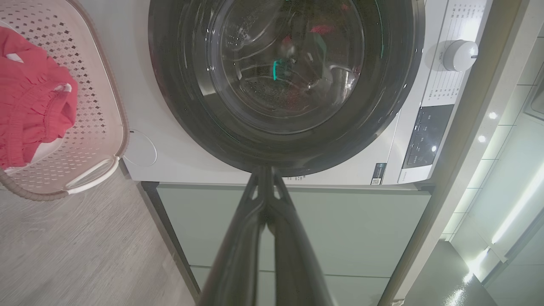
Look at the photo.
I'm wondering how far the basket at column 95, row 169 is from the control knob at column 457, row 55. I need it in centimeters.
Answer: 71.1
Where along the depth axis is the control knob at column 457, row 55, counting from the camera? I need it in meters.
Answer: 0.375
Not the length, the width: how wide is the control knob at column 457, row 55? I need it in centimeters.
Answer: 5.9
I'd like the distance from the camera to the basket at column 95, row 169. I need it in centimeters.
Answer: 38.1
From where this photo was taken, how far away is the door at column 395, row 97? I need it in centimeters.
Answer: 39.1
